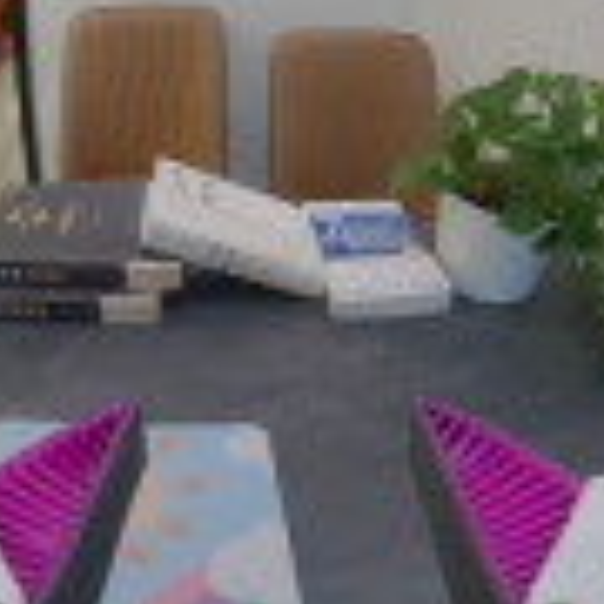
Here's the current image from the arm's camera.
In this image, is the open book at pixel (244, 231) over 400 mm away from the camera?
yes
In this image, is the spot at (567, 151) over 300 mm away from the camera?
yes
In this image, is the grey counter at pixel (392, 385) over 400 mm away from the camera?
yes
In this image, is the potted plant at pixel (560, 171) over 300 mm away from the camera?
yes
In this image, is the spot at (587, 244) over 1000 mm away from the camera?
no
In this image, is the spot at (191, 23) over 2300 mm away from the camera?
no
I'm checking: the spot at (325, 157) further than 880 mm from the camera?
yes
